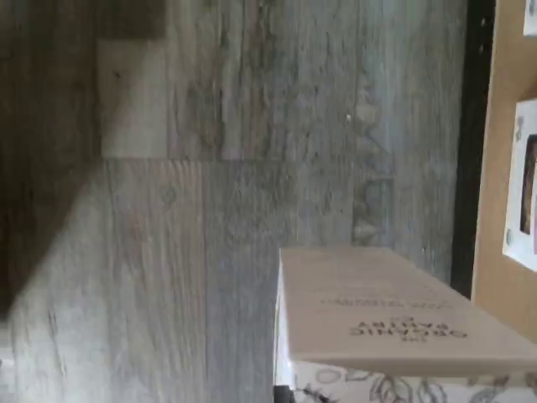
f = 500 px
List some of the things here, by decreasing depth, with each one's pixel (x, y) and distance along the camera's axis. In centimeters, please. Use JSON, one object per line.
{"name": "brown wooden shelf", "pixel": [504, 288], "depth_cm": 41.8}
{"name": "white box", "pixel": [519, 240], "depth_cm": 37.9}

